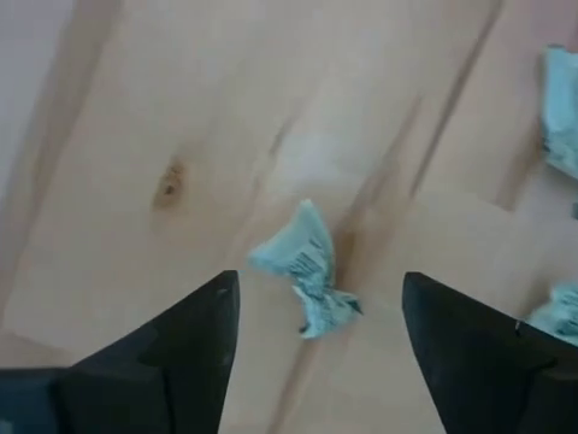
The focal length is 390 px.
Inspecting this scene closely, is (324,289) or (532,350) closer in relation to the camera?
(532,350)

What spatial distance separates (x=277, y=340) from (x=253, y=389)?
0.072 feet

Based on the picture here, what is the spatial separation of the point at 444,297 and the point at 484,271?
8.5 centimetres

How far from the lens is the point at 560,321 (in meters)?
0.163

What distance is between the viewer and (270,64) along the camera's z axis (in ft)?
0.433

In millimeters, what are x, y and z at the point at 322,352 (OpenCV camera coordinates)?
(13, 53, 153)

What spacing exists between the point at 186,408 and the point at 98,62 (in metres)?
0.108

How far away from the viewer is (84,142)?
0.126 metres

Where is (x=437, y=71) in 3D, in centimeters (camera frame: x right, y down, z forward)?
(5.4, -5.3, 14.3)

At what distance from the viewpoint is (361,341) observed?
0.155 m

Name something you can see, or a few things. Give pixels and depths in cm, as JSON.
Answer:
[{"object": "packet", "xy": [308, 268], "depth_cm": 14.2}, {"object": "dark knot", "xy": [170, 185], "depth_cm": 13.2}, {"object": "pale wooden tabletop", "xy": [140, 109], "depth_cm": 12.7}]

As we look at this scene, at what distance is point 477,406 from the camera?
0.072 metres

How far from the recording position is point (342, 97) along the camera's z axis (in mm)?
138

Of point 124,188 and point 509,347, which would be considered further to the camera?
point 124,188

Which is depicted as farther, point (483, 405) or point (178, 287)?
point (178, 287)

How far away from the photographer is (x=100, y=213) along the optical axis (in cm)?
13.0

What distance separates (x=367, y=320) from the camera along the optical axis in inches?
6.06

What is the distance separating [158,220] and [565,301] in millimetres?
166
